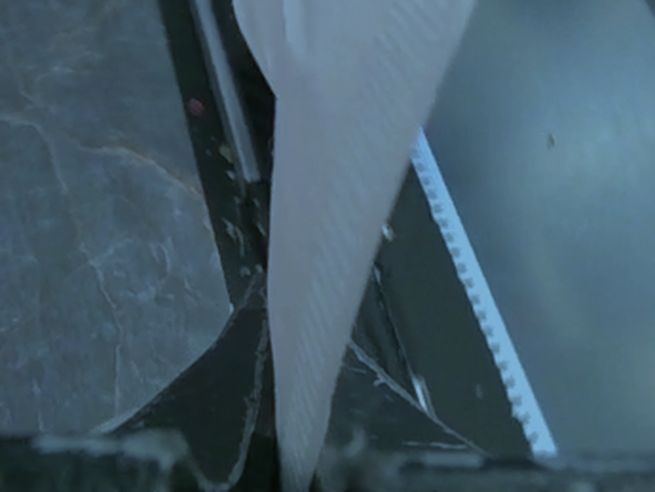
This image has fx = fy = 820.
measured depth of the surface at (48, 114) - 0.52 m.
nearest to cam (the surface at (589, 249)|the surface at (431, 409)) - The surface at (431, 409).
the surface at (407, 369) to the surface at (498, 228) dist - 0.12 m.
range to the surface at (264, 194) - 0.52 m.
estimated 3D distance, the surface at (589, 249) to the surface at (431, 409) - 0.16 m.
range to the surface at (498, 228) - 0.53 m.
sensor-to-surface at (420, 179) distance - 0.54 m.
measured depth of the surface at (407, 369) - 0.47 m.
